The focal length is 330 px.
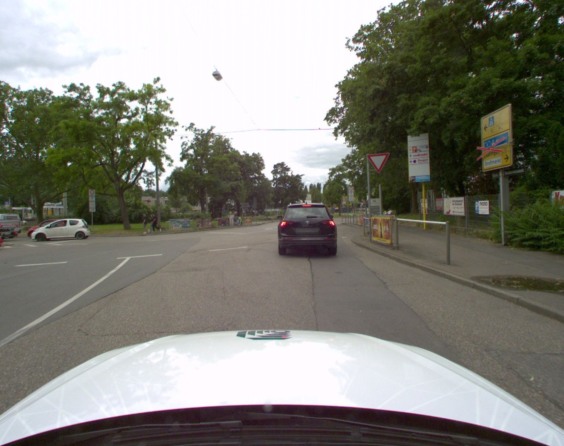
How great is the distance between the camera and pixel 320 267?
8.00 m

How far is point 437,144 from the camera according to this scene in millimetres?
18456

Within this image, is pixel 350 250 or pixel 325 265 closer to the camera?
pixel 325 265

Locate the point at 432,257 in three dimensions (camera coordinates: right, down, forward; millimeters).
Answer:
(3845, 864, 8833)

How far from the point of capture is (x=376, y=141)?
2376cm

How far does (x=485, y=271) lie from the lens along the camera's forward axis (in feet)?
23.0

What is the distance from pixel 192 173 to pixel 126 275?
28.6m

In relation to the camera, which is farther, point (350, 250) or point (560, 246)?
point (350, 250)

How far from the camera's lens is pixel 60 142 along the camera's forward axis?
111 feet

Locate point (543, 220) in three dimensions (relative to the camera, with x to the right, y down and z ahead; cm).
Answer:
(672, -8, 899)

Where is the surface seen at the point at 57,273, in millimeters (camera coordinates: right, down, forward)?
(-5962, 1308, 8302)

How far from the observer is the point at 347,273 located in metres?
7.33

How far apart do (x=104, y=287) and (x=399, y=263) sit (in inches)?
269

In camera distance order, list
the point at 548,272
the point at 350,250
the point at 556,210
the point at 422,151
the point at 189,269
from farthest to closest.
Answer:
the point at 422,151 → the point at 350,250 → the point at 556,210 → the point at 189,269 → the point at 548,272

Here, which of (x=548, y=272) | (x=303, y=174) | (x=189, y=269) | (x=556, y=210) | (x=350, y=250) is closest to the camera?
(x=548, y=272)

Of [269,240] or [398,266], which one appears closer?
[398,266]

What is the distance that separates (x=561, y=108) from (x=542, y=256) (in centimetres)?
800

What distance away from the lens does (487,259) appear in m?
8.19

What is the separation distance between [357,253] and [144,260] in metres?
6.60

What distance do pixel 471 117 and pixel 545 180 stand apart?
483 cm

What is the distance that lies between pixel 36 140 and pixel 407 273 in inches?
1827

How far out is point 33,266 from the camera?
9547 millimetres

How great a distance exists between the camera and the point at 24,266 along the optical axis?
948cm
